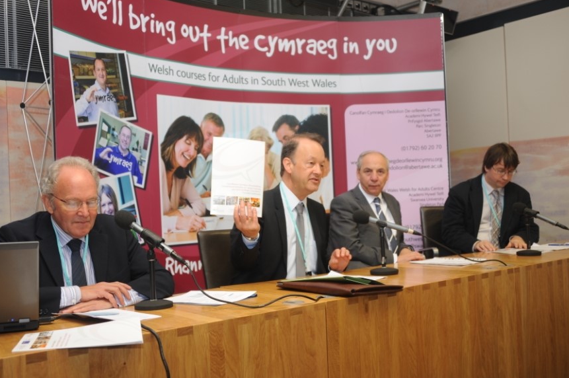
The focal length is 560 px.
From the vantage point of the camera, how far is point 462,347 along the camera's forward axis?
2.11 m

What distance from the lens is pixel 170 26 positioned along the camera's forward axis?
379 cm

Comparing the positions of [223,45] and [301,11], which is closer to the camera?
[223,45]

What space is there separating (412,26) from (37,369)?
426 cm

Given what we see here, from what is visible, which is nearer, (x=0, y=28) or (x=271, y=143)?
(x=0, y=28)

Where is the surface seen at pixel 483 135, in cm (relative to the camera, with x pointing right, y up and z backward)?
(212, 57, -600)

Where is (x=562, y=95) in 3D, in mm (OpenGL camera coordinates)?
(2624, 884, -5348)

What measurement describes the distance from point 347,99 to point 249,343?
134 inches

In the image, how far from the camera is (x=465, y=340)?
2.12m

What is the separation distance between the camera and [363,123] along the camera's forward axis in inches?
185

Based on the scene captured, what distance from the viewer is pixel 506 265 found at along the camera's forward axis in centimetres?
251

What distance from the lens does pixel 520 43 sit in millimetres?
5645

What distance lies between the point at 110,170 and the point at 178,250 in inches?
30.7

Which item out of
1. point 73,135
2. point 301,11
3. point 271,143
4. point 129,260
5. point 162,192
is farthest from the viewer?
point 301,11

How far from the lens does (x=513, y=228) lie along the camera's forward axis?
12.9ft

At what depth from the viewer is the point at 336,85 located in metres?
4.67

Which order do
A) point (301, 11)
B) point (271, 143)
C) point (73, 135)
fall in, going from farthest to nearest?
point (301, 11)
point (271, 143)
point (73, 135)

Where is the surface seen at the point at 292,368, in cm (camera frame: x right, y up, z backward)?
(2, -52, -163)

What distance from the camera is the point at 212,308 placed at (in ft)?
5.69

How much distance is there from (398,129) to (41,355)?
388cm

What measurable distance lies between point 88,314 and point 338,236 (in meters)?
1.80

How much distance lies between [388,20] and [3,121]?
10.1 ft

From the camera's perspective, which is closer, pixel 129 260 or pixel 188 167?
pixel 129 260
